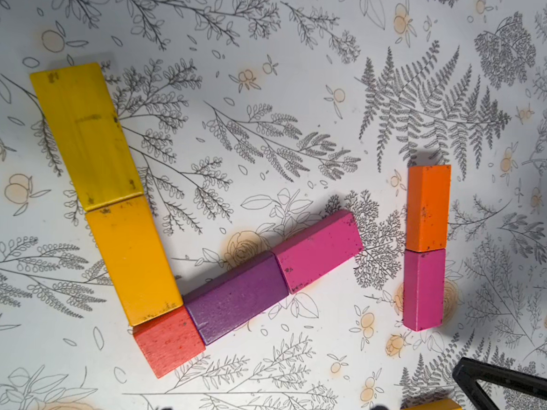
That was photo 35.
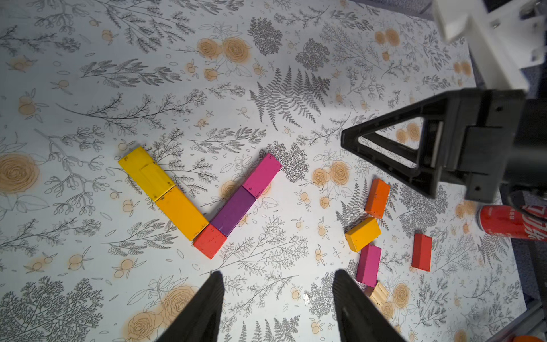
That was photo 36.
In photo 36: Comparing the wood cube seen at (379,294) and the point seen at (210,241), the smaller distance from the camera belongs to the point.
